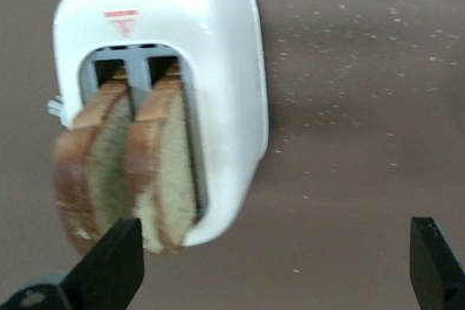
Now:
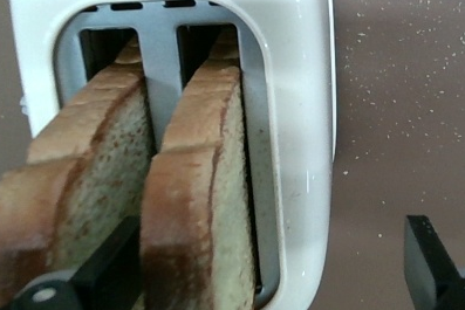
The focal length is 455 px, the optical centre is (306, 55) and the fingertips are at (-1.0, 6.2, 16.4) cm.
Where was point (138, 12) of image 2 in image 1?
[125, 50]
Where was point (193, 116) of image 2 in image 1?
[151, 105]
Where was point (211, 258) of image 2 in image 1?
[157, 169]
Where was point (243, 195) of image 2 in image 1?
[185, 152]
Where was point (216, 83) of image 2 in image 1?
[166, 89]
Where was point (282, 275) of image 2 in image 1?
[210, 199]
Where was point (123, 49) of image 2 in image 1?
[117, 70]
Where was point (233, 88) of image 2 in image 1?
[176, 91]
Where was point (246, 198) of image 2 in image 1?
[188, 154]
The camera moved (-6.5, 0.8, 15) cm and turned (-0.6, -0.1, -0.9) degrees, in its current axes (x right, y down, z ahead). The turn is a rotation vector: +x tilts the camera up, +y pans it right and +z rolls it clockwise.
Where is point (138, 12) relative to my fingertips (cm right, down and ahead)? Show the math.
Same point in image 1: (125, 50)
Lens distortion: small
Without the rotation = (125, 50) rotated by (0.6, 0.1, 0.9) degrees = (126, 42)
Disparity in y = 42 - 12 = 30 px
Pixels from centre = 42 - 55 = -13 px
Depth = (focal length · move down - pixels from centre · move ahead) / disparity = (455 · 0.8 - (-13) · 15) / 30 = (364 - (-195)) / 30 = 559 / 30 = 18.6 cm
Right of the camera = (x - centre x) · depth / focal length = (138 - 306) · 18.6 / 455 = -6.9 cm
Down from the camera = (y - centre y) · depth / focal length = (12 - 55) · 18.6 / 455 = -1.8 cm
Offset = (right, down, depth) - fingertips = (-6.9, -1.8, 18.6) - (-1.0, 6.2, 16.4) = (-5.9, -8.0, 2.2) cm
Between the fingers? no
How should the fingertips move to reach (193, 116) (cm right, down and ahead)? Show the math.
Same point in image 1: (151, 105)
Lens distortion: small
Without the rotation = (151, 105) rotated by (0.6, 0.1, 0.9) degrees = (151, 98)
Disparity in x = 151 - 193 = -42 px
Pixels from centre = 151 - 306 = -155 px
Depth = (focal length · move right - pixels from centre · move ahead) / disparity = (455 · (-6.5) - (-155) · 15) / (-42) = (-2957.5 - (-2325)) / (-42) = -632.5 / (-42) = 15.1 cm
Right of the camera = (x - centre x) · depth / focal length = (193 - 306) · 15.1 / 455 = -3.8 cm
Down from the camera = (y - centre y) · depth / focal length = (116 - 55) · 15.1 / 455 = 2.0 cm
Offset = (right, down, depth) - fingertips = (-3.8, 2.0, 15.1) - (-1.0, 6.2, 16.4) = (-2.8, -4.2, -1.3) cm
Between the fingers? no
